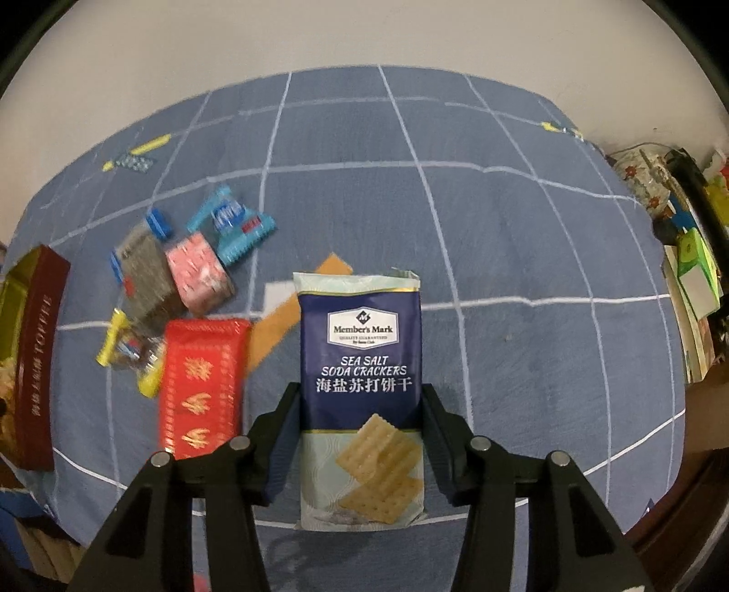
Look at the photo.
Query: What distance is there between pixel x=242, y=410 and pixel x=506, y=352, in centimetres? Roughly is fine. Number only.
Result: 16
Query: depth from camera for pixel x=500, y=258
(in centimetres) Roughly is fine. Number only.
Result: 17
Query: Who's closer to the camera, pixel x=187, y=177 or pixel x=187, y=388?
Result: pixel x=187, y=388
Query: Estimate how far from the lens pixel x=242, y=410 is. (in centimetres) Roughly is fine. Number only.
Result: 14
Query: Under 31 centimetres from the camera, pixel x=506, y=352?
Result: Yep
